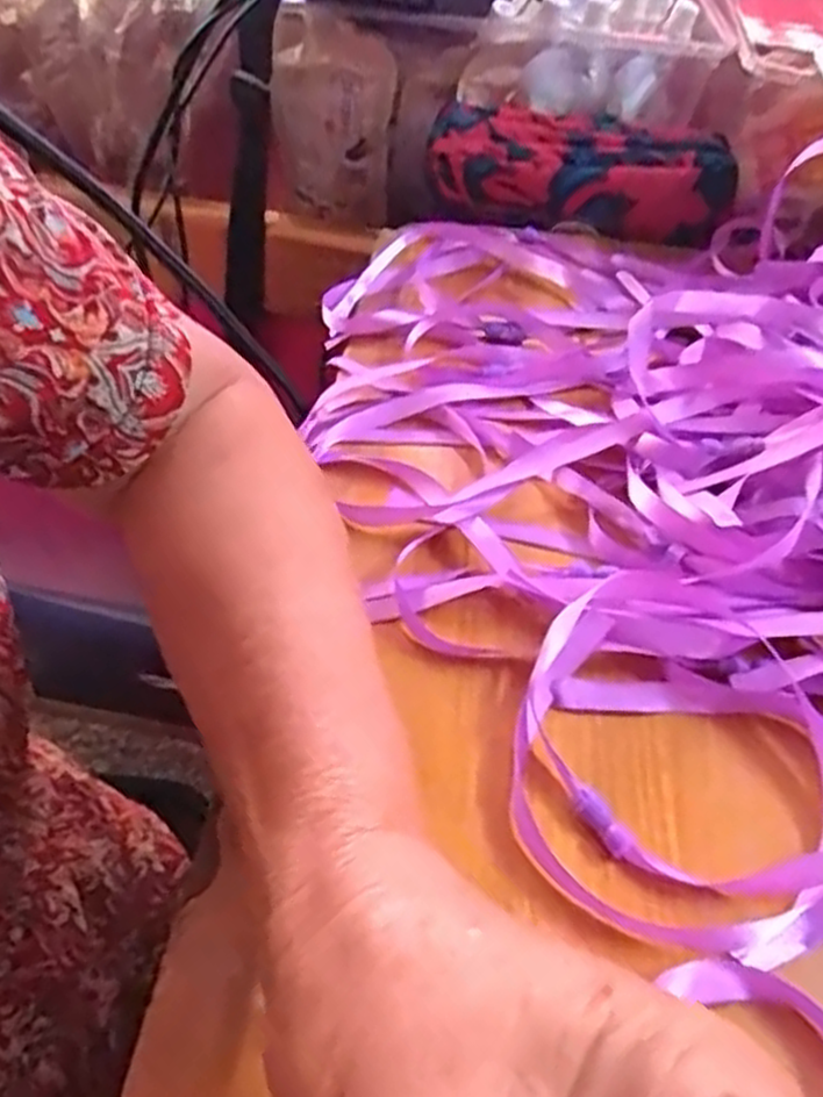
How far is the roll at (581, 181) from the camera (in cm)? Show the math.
Endpoints: (427, 153), (737, 192)
True size ≈ 18.3 cm
Apparent size = √((737 - 427)² + (192 - 153)²) = 312 px
Focal length ≈ 860 px
Distance from the camera = focal length × true size / apparent size = 860 × 18.3 / 312 = 50.4 cm
